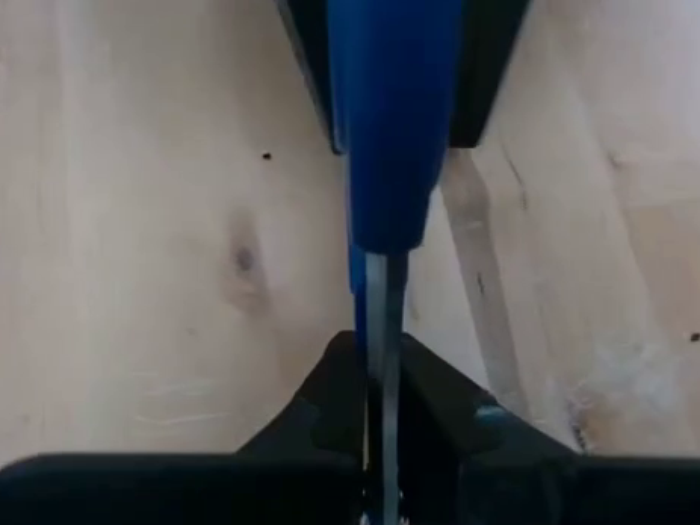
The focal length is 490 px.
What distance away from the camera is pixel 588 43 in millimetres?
138

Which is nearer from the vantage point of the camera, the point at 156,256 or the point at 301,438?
the point at 301,438

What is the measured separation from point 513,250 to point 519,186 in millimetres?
17

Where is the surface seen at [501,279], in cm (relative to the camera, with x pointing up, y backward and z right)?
(-0.4, -11.9, 3.6)

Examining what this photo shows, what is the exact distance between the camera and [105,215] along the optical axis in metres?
0.112

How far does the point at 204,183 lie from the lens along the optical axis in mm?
116

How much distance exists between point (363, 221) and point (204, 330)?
61mm

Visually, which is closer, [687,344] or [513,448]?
[513,448]

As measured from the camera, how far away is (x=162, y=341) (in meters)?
0.107

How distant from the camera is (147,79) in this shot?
121mm

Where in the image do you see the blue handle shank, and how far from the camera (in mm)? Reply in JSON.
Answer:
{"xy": [392, 127], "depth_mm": 53}

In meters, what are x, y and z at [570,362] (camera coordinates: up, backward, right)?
(-0.023, -0.115, 0.051)

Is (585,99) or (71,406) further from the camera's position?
(585,99)

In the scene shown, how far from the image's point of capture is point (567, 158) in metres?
0.129

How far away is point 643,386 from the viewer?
116mm

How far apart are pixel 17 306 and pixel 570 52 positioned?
0.156 metres

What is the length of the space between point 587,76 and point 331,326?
0.322ft

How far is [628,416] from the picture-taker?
11.3 centimetres
